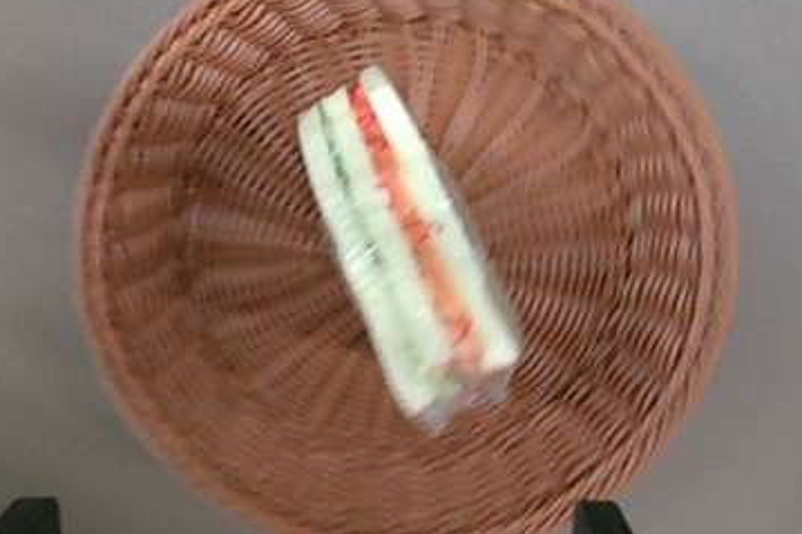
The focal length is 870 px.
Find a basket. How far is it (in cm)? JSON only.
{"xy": [184, 360], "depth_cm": 42.4}
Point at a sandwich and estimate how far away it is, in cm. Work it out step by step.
Pixel: (405, 249)
Edges: (345, 274), (466, 222)
Size in the image = √((466 − 345)² + (274 − 222)²) = 132 px
True size ≈ 5.2 cm
Depth = focal length × true size / size in the image = 870 × 5.2 / 132 = 34.3 cm
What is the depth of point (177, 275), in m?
0.424
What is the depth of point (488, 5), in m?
0.372
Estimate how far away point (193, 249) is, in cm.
42.4
